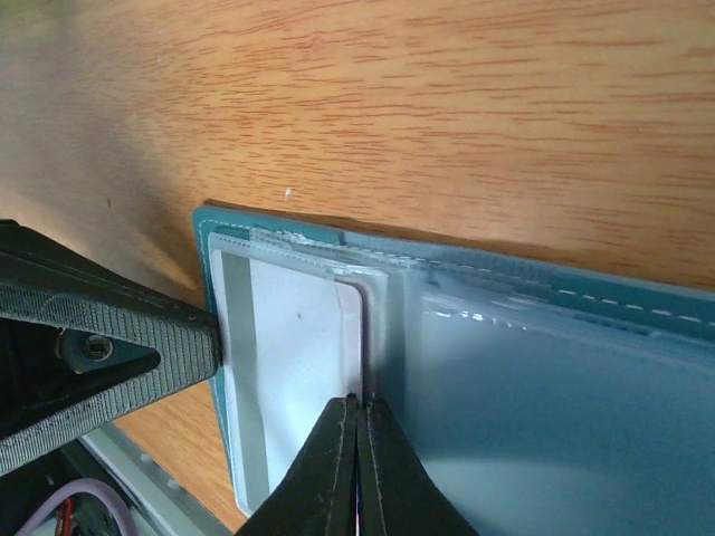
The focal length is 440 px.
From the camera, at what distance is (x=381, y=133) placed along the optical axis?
0.084m

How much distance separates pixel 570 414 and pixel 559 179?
0.125ft

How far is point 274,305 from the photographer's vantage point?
11.3 centimetres

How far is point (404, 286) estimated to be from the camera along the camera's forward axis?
0.087m

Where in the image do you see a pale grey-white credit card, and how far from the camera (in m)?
(287, 346), 0.113 m

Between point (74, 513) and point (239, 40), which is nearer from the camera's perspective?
point (239, 40)

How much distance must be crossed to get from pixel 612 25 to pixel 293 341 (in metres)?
0.089

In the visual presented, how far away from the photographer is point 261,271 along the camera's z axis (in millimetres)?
113

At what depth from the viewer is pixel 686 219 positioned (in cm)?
5.8

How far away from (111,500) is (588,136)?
0.293 meters

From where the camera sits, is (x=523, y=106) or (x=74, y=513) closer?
(x=523, y=106)

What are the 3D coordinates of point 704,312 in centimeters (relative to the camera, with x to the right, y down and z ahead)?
(4.7, 0.6, 5.9)

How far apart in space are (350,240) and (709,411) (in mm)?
66

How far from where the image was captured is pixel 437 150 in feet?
0.255

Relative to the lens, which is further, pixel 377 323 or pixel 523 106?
pixel 377 323

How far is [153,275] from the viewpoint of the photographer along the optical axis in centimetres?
16.1

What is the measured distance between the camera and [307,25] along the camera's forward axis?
89mm

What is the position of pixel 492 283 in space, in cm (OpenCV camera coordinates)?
(2.4, 0.3, 7.7)
